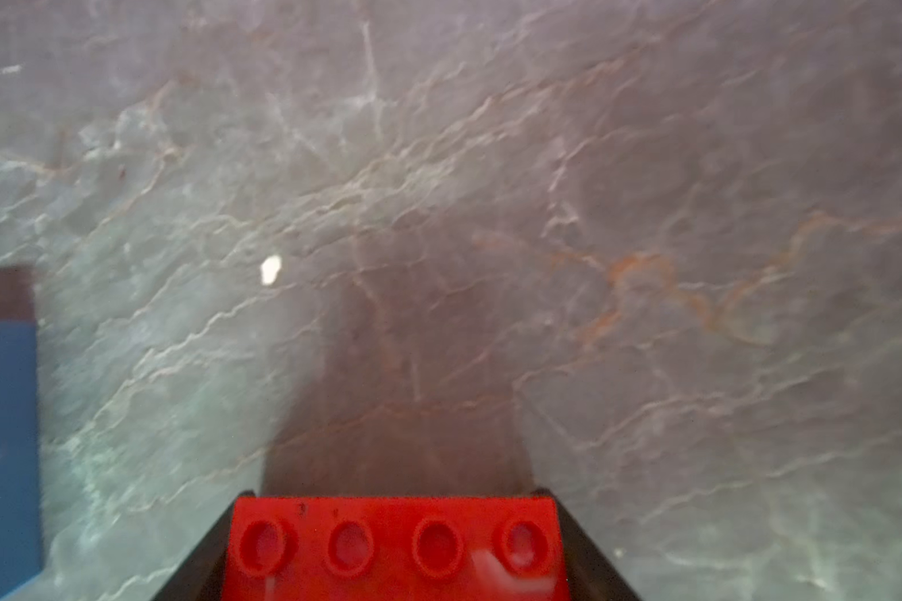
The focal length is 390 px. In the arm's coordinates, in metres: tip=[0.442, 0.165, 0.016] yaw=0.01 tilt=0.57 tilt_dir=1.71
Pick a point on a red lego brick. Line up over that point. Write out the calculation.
Red lego brick: pixel (347, 573)
Where the gripper would land: (398, 517)
Offset right in the image ≈ -0.007 m
Offset up in the image ≈ 0.002 m
Image right, in the arm's axes = (cos(yaw), sin(yaw)) = (cos(0.01), sin(0.01)) = (1.000, 0.010)
Image up, in the arm's axes = (-sin(yaw), cos(yaw)) = (-0.010, 1.000)
Move = offset right × image right + offset up × image up = -0.007 × (1.000, 0.010) + 0.002 × (-0.010, 1.000) = (-0.007, 0.002) m
Target = tip + move = (0.442, 0.165) + (-0.007, 0.002) = (0.435, 0.167) m
Distance to move = √((-0.007)² + 0.002²) = 0.007 m
Lined up to begin with (within 0.02 m)? 0.007 < 0.02, so yes
